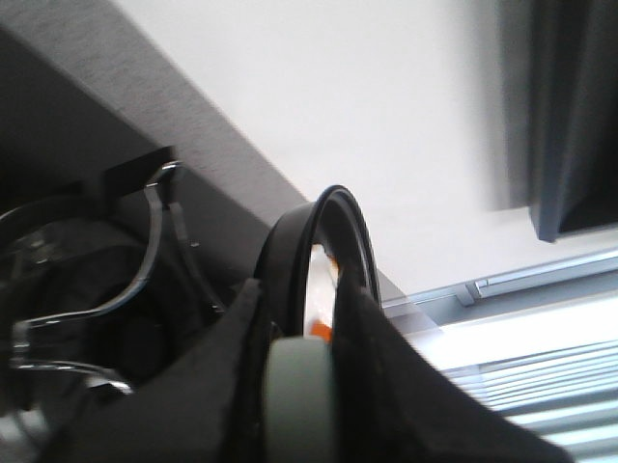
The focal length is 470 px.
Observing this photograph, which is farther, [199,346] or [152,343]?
[152,343]

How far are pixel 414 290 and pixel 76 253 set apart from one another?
1.048 meters

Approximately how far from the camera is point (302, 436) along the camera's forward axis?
0.266ft

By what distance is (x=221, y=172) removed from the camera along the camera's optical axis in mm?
484

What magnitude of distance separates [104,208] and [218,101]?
0.236 meters

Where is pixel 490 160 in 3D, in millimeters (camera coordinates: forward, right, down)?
(649, 246, -68)

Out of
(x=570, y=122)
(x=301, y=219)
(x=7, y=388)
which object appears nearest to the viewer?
(x=301, y=219)

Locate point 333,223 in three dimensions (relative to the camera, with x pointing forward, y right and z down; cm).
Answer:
(23.8, 1.2, 0.7)

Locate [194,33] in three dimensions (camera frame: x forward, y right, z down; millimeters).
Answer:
(406, -98, -151)

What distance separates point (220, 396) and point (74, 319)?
0.618 ft

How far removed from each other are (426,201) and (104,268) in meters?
0.570

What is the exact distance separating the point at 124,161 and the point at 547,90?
1.261 ft

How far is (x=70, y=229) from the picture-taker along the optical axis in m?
0.258

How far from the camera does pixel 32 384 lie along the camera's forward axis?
20.6 centimetres

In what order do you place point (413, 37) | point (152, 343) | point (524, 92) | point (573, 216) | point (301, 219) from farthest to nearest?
point (573, 216)
point (524, 92)
point (413, 37)
point (152, 343)
point (301, 219)

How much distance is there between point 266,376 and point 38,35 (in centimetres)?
30.1

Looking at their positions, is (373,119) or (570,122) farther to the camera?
(373,119)

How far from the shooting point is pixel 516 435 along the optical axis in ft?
0.197

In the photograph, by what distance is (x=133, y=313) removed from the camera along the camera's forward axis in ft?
0.843

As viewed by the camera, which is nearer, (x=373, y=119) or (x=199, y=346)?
(x=199, y=346)

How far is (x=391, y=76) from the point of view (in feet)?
1.561

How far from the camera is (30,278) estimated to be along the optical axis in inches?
8.94

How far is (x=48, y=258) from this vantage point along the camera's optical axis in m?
0.240
